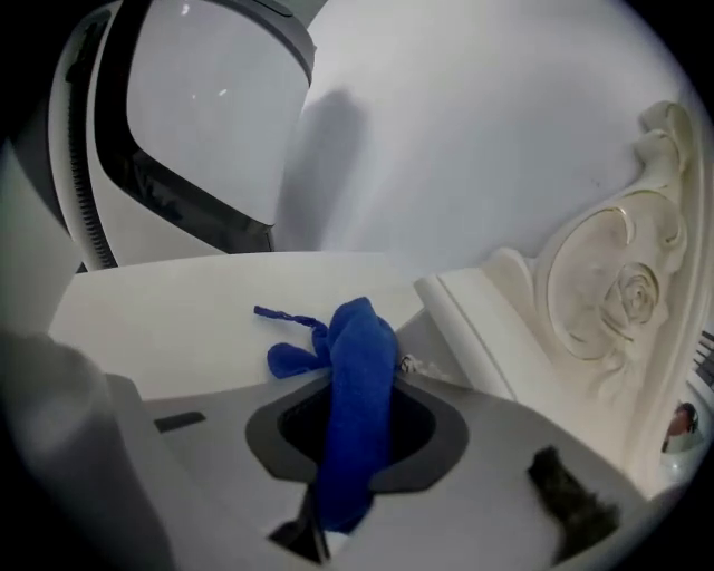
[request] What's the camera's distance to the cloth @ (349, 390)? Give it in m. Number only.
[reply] 0.077
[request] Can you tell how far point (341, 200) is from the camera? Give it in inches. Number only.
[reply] 12.7
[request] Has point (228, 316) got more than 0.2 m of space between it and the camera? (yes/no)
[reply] no
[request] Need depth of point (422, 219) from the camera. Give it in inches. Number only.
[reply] 8.2
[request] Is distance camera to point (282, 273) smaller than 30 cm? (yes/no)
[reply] yes
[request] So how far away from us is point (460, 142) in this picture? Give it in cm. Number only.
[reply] 15.3
